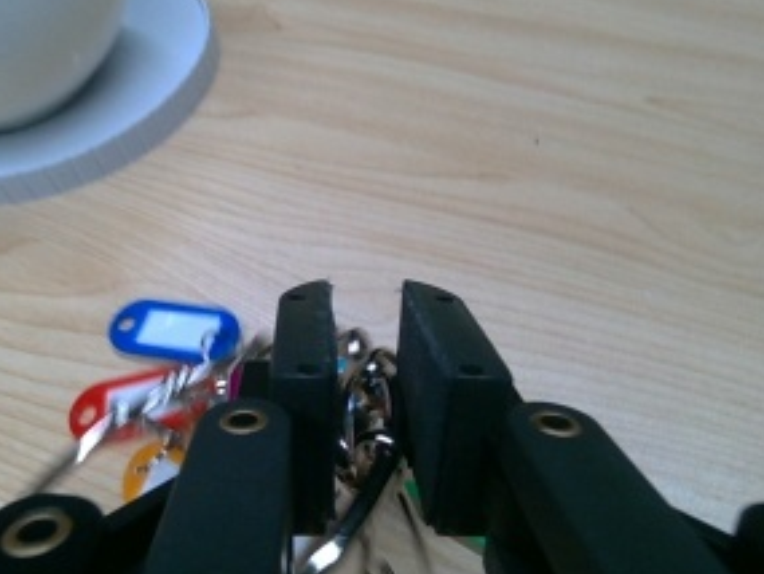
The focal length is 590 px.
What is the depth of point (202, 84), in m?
0.265
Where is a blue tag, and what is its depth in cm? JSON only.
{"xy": [159, 331], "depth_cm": 19.6}
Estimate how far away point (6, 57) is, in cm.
20.2
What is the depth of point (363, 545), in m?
0.158
